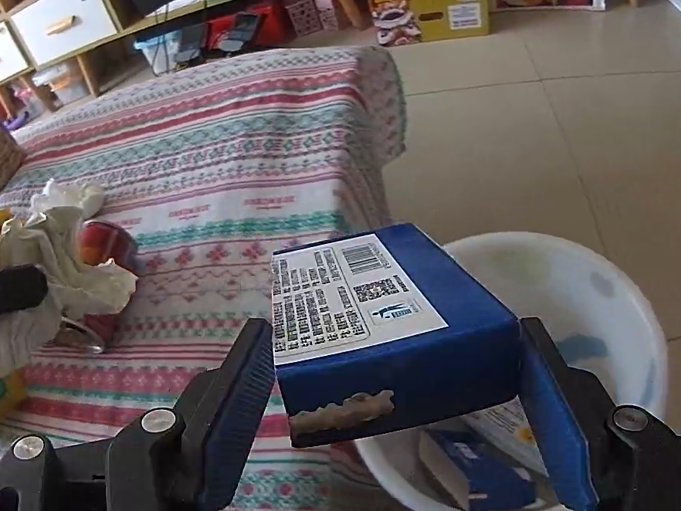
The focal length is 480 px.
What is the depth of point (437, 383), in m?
0.100
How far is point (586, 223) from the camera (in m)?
0.676
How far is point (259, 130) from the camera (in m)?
0.414
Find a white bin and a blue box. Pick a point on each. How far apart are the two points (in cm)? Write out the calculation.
White bin: pixel (591, 309), depth ≈ 30.1 cm
Blue box: pixel (385, 336), depth ≈ 10.3 cm
Gap in the image plane ≈ 14.2 cm
Depth gap = 30.1 − 10.3 = 19.8 cm
Distance = √(gap in the image plane² + depth gap²) = √(14.2² + 19.8²) = 24.4 cm
